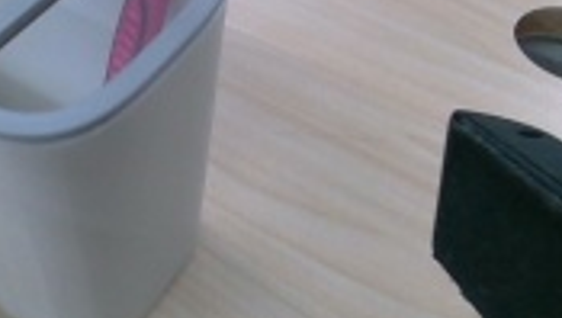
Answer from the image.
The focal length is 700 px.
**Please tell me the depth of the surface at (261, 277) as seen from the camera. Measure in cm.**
around 24.2 centimetres

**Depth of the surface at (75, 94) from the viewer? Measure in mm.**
around 236 millimetres

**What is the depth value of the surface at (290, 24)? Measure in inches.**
around 12.8 inches

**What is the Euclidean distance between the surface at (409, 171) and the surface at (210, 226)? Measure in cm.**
around 8.0 centimetres

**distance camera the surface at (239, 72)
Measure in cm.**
around 30.1 centimetres

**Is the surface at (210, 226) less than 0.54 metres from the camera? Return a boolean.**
true

